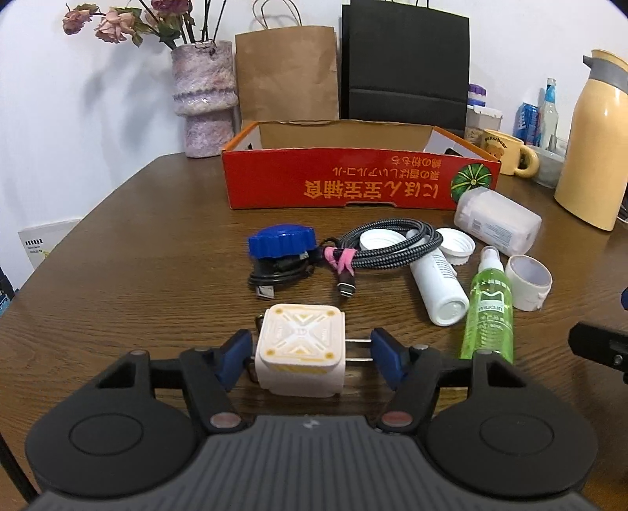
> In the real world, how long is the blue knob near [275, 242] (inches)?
Roughly 2.0 in.
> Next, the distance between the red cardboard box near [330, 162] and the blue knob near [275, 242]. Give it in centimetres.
That's roughly 13.0 cm.
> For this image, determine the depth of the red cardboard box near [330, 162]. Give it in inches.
Depth: 11.6 in.
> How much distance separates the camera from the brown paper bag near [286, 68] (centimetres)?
The camera is 49.5 cm from the brown paper bag near [286, 68].
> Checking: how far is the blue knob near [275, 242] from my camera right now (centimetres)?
About 21.3 cm.
